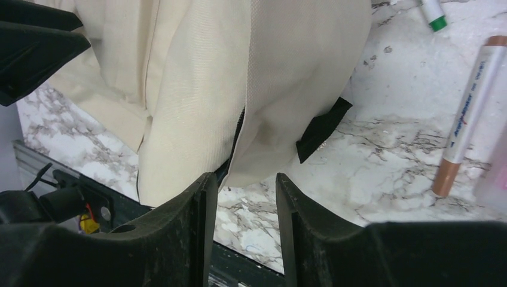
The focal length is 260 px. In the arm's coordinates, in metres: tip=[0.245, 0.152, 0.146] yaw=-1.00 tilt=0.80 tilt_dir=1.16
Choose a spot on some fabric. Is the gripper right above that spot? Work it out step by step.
Fabric: at (189, 61)
Where the gripper would land: (302, 144)
Offset right in the image ≈ -0.066 m
Offset up in the image ≈ 0.070 m
Image right, in the arm's axes = (cos(yaw), sin(yaw)) = (cos(-1.00), sin(-1.00)) = (0.540, -0.841)
Image up, in the arm's axes = (-sin(yaw), cos(yaw)) = (0.841, 0.540)
Move = offset right × image right + offset up × image up = -0.066 × (0.540, -0.841) + 0.070 × (0.841, 0.540) = (0.023, 0.093) m
Target = tip + move = (0.245, 0.152) + (0.023, 0.093) = (0.268, 0.245) m
Length of the move = √(0.023² + 0.093²) = 0.096 m
Lined up (within 0.02 m)? 0.096 ≥ 0.02, so no
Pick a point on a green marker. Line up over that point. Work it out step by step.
Green marker: at (437, 19)
Where the gripper would land: (302, 144)
Offset right in the image ≈ 0.090 m
Offset up in the image ≈ 0.098 m
Image right, in the arm's axes = (cos(yaw), sin(yaw)) = (cos(-1.00), sin(-1.00)) = (0.540, -0.841)
Image up, in the arm's axes = (-sin(yaw), cos(yaw)) = (0.841, 0.540)
Move = offset right × image right + offset up × image up = 0.090 × (0.540, -0.841) + 0.098 × (0.841, 0.540) = (0.131, -0.023) m
Target = tip + move = (0.245, 0.152) + (0.131, -0.023) = (0.376, 0.129) m
Length of the move = √(0.131² + (-0.023)²) = 0.133 m
Lined up before the move (within 0.02 m)? 0.133 ≥ 0.02, so no
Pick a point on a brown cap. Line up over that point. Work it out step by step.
Brown cap: at (448, 170)
Where the gripper would land: (302, 144)
Offset right in the image ≈ 0.111 m
Offset up in the image ≈ -0.016 m
Image right, in the arm's axes = (cos(yaw), sin(yaw)) = (cos(-1.00), sin(-1.00)) = (0.540, -0.841)
Image up, in the arm's axes = (-sin(yaw), cos(yaw)) = (0.841, 0.540)
Move = offset right × image right + offset up × image up = 0.111 × (0.540, -0.841) + (-0.016) × (0.841, 0.540) = (0.046, -0.102) m
Target = tip + move = (0.245, 0.152) + (0.046, -0.102) = (0.291, 0.050) m
Length of the move = √(0.046² + (-0.102)²) = 0.112 m
Lined up before the move (within 0.02 m)? 0.112 ≥ 0.02, so no
